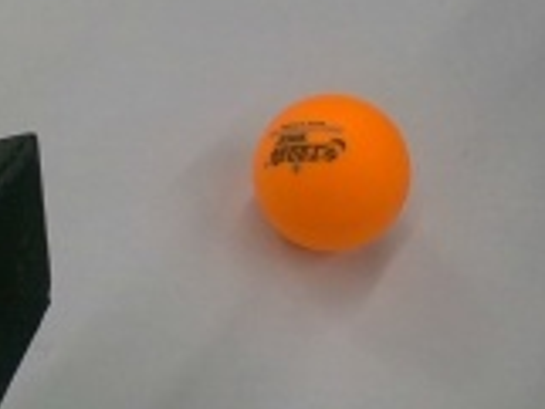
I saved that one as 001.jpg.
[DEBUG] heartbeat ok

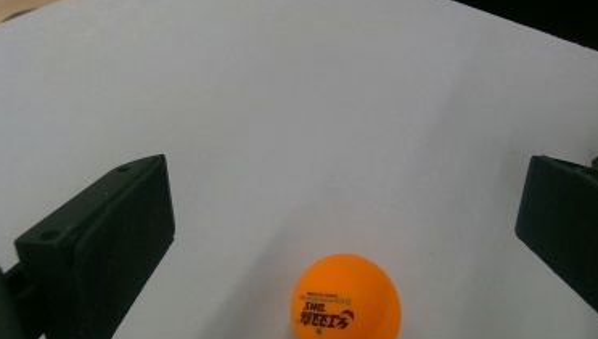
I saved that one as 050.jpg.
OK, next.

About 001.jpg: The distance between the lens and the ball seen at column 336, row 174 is 17.2 centimeters.
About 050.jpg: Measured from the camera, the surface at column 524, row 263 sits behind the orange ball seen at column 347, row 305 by 6.0 centimeters.
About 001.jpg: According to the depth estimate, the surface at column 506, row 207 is 22.4 centimeters from the camera.
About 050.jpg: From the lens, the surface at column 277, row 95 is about 22.5 centimeters away.
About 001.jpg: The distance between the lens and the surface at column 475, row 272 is 20.8 centimeters.
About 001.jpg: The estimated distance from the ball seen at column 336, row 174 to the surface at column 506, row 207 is 7.7 centimeters.
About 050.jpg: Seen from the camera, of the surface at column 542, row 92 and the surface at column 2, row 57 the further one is the surface at column 542, row 92.
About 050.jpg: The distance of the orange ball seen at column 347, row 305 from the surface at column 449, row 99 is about 18.4 centimeters.
